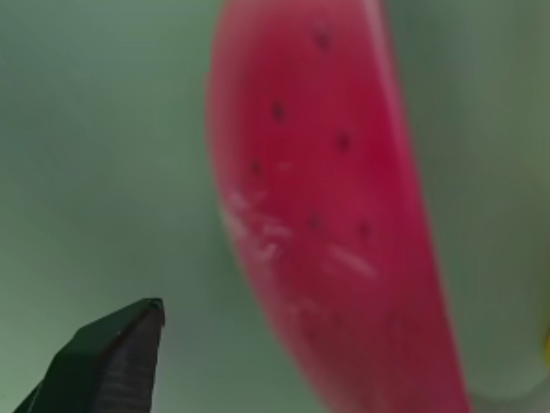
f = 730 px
- Of the two, the spot at pixel (119, 339) and the spot at pixel (537, 34), which is closest to the camera? Format: JSON
- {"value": "spot at pixel (119, 339)"}
- Tell me how far into the scene the spot at pixel (439, 67) sits, measured from the camera. Give it in meters. Format: JSON
- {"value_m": 0.187}
- So how far is the spot at pixel (537, 34) from the spot at pixel (495, 237), in meters? Format: JSON
- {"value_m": 0.056}
- Tell me the distance between the camera and the spot at pixel (52, 313). Give it in meters. Format: JSON
- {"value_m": 0.177}
- How much farther off is the spot at pixel (495, 237) than the spot at pixel (67, 4), in meters? Format: JSON
- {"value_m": 0.045}
